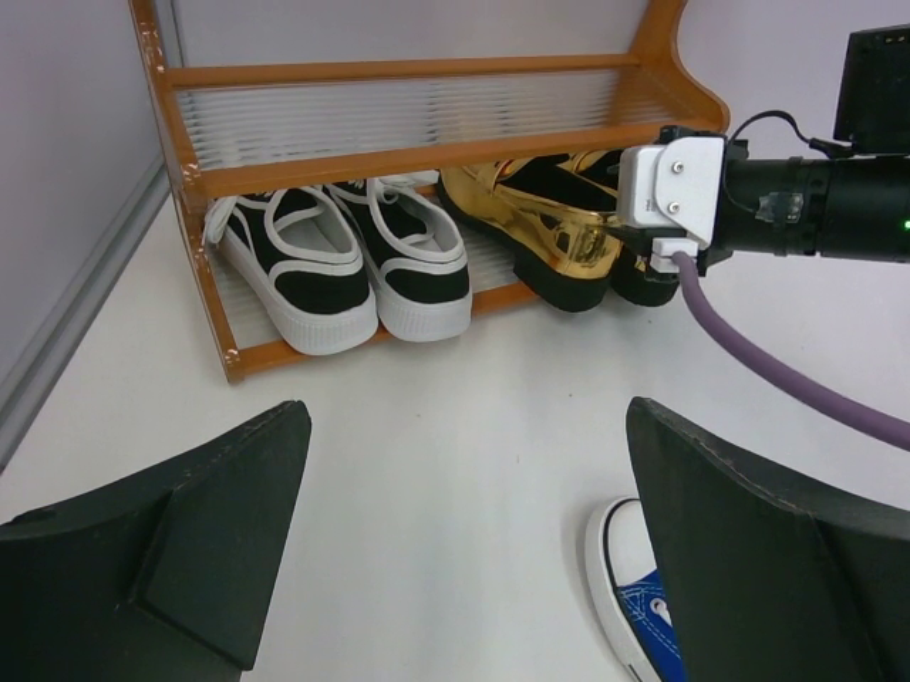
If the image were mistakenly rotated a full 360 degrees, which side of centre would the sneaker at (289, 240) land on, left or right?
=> left
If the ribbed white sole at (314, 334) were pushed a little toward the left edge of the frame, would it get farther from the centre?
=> yes
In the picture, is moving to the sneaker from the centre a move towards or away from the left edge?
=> towards
